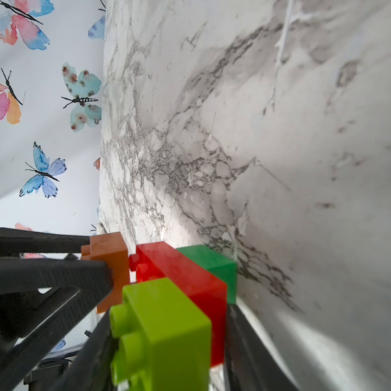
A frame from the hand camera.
(1) Could you tell me the side and height adjustment to line the gripper up with the long red brick at (186, 281)? Report lengths in centimeters.
Solution: 0.7 centimetres right, then 1.8 centimetres up.
(2) distance from camera to the lime green brick at (158, 328)? Report lengths in centimeters.
Solution: Approx. 6.2 centimetres.
(3) distance left right from fingers to the lime green brick at (158, 328)? Report lengths in centimeters.
Solution: 0.3 centimetres left.
